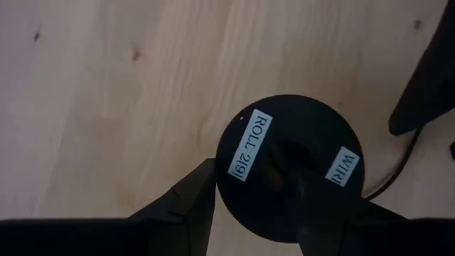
side shift to align with the round black puck at (284, 128): 1.7 cm right
Vertical fingertip aim correction toward the round black puck at (284, 128) (wrist cam): up
the round black puck at (284, 128) distance to camera: 11.2 cm
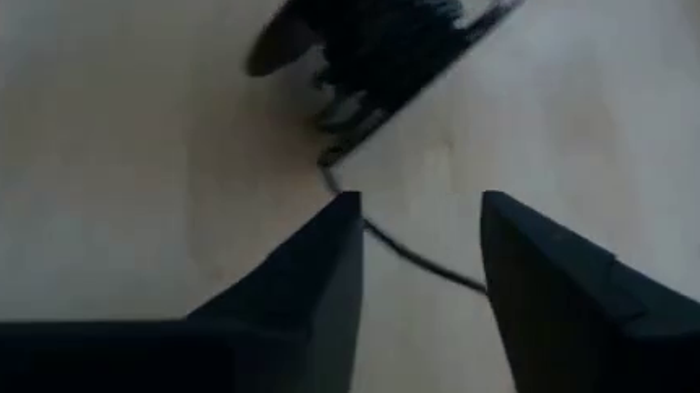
side shift to align with the spool at (369, 4): 1.2 cm left
Vertical fingertip aim correction toward the spool at (369, 4) (wrist cam): up
the spool at (369, 4) distance to camera: 13.0 cm
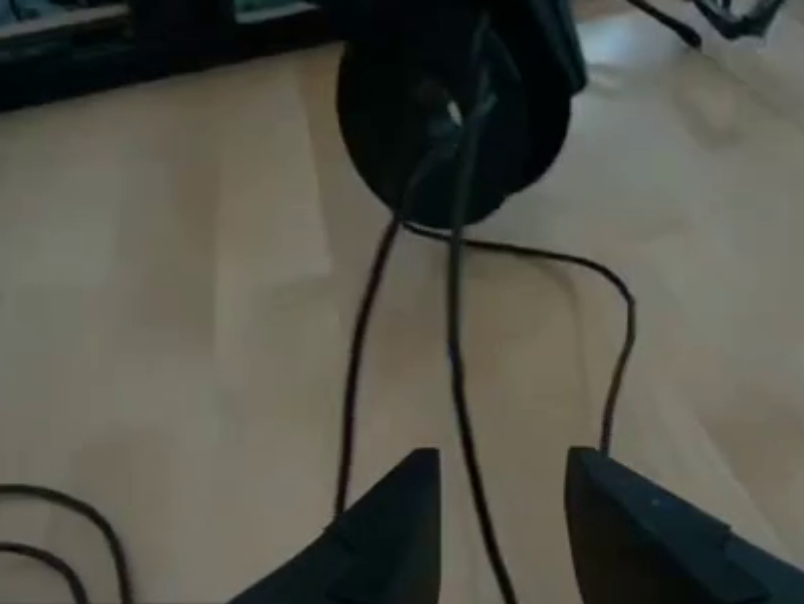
side shift to align with the puck at (456, 113): 0.6 cm left
Vertical fingertip aim correction toward the puck at (456, 113) (wrist cam): up
the puck at (456, 113) distance to camera: 18.2 cm
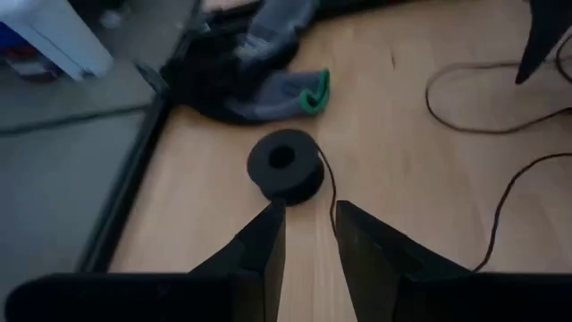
side shift to align with the round black puck at (286, 165): 1.2 cm left
the round black puck at (286, 165) distance to camera: 26.8 cm
